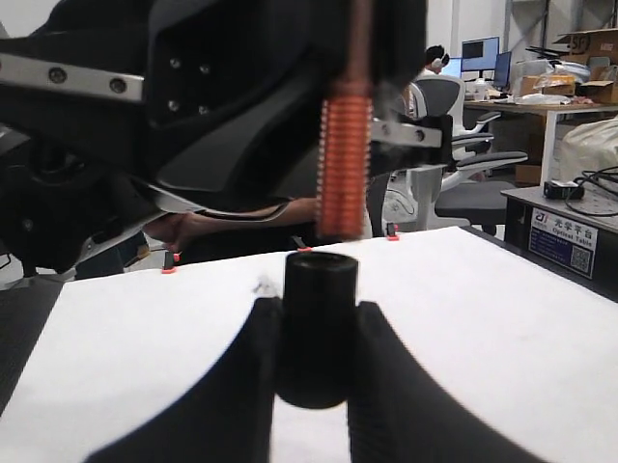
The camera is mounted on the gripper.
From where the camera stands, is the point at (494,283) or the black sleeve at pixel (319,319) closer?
the black sleeve at pixel (319,319)
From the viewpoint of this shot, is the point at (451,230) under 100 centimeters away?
yep
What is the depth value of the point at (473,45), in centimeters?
446.6 centimeters
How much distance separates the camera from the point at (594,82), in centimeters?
311.6 centimeters
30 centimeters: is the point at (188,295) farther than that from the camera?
yep
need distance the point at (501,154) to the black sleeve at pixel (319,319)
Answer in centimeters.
191.2 centimeters
